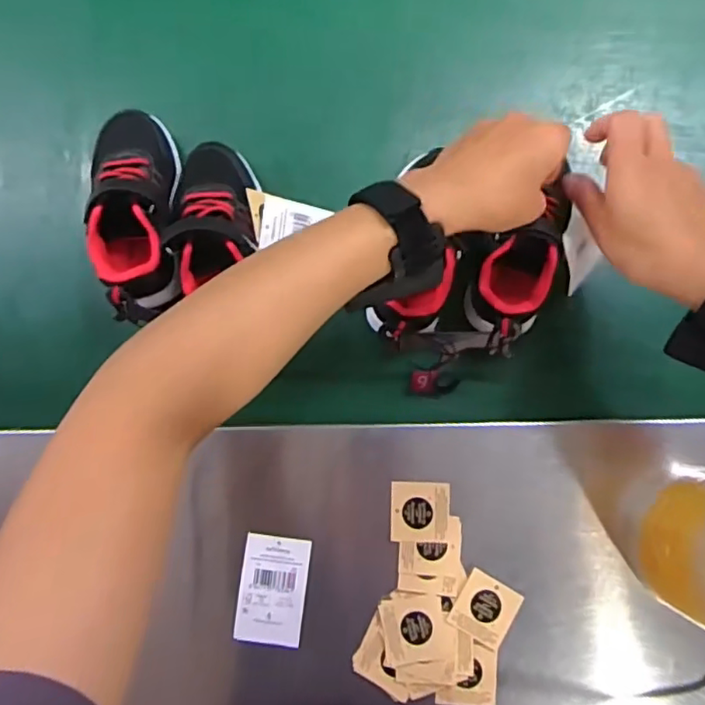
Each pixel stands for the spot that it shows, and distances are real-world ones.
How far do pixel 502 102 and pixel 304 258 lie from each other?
318 millimetres

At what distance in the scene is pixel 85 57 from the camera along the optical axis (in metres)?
0.509

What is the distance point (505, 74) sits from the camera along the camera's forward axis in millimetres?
528

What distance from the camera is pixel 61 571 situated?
22.7 cm

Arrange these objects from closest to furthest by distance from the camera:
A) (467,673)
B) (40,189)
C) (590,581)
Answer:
1. (467,673)
2. (40,189)
3. (590,581)

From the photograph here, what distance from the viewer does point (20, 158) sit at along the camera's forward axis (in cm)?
51.5

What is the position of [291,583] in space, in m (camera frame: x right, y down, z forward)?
(-0.046, 0.174, 0.455)

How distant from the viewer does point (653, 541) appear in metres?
0.409

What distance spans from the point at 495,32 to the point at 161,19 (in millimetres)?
288

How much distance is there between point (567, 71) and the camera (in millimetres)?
524

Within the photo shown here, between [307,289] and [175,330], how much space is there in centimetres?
6.8

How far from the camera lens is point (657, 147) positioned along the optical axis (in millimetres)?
380

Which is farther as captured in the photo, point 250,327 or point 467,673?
point 467,673

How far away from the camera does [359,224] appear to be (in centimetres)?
32.3

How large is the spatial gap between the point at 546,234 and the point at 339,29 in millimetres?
267

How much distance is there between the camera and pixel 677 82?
51.1 centimetres

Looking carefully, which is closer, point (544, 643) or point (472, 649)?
point (472, 649)

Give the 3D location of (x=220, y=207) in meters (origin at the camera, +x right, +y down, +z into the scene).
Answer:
(-0.098, -0.107, 0.448)

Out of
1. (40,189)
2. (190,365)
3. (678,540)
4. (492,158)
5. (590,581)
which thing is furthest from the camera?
(590,581)

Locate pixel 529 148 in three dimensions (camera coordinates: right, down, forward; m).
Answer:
(0.104, -0.120, 0.356)

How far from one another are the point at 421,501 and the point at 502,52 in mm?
388

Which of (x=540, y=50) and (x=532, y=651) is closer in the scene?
(x=540, y=50)

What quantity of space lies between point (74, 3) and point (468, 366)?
0.454 metres
